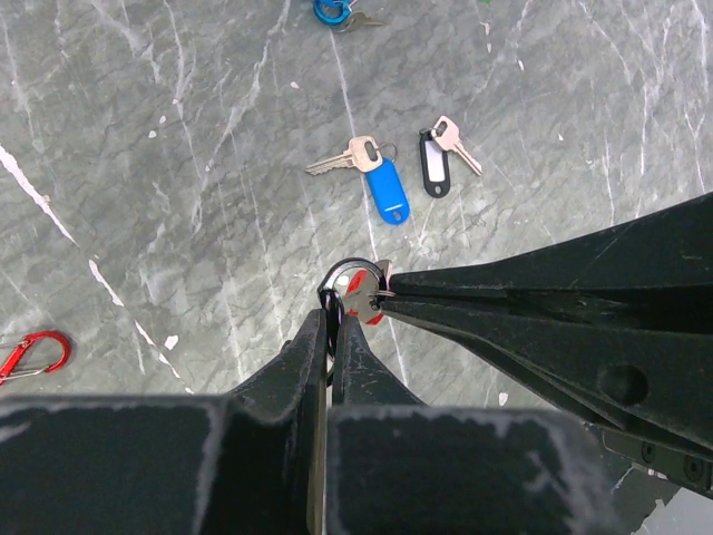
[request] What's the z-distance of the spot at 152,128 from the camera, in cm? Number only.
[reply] 25.2
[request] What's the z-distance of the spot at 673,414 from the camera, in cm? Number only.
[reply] 8.0
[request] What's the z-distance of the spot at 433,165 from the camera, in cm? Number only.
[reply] 31.4
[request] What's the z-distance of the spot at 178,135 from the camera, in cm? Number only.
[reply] 25.7
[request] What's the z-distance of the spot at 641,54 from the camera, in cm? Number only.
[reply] 39.3
